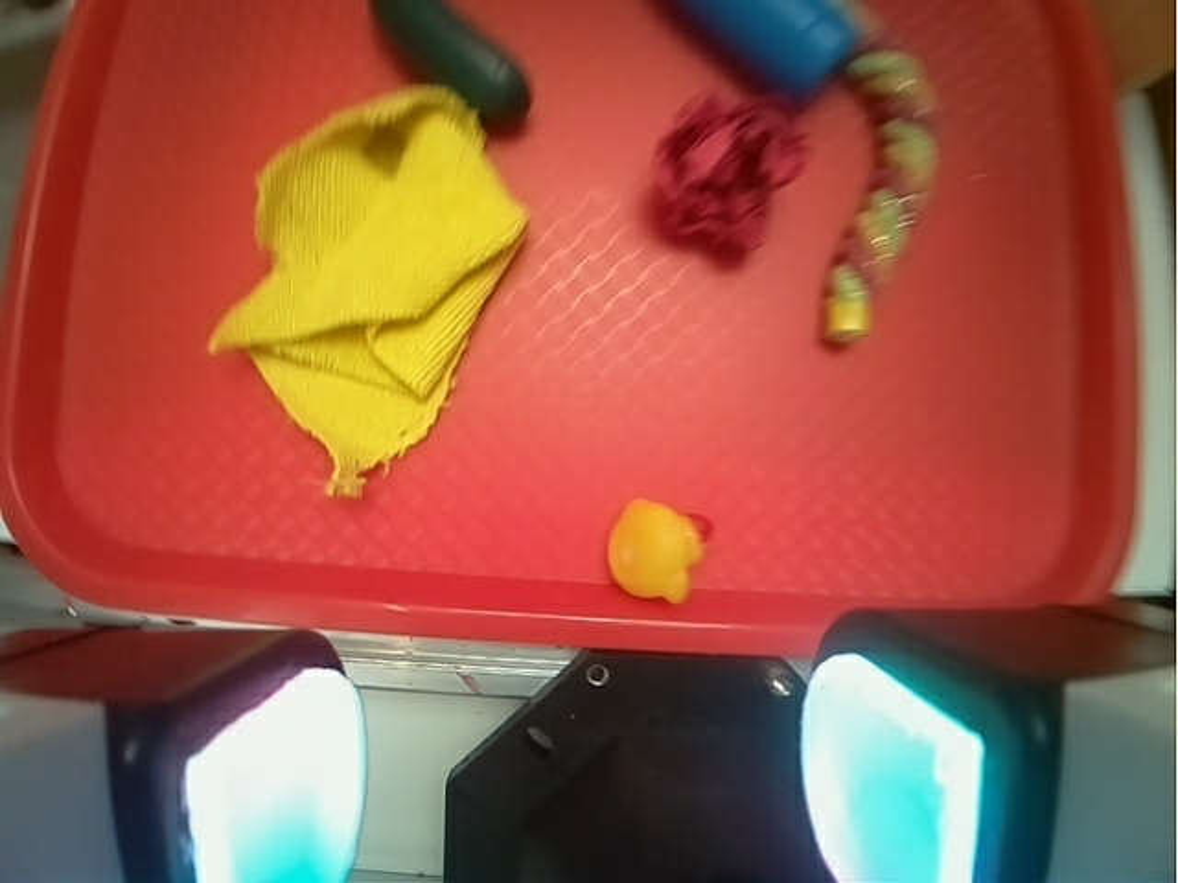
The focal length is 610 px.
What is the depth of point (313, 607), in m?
0.201
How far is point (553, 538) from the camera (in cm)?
21.5
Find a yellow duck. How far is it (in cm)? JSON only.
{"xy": [656, 543], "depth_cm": 19.3}
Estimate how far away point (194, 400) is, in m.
0.213
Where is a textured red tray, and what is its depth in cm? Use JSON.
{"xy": [947, 460], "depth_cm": 21.6}
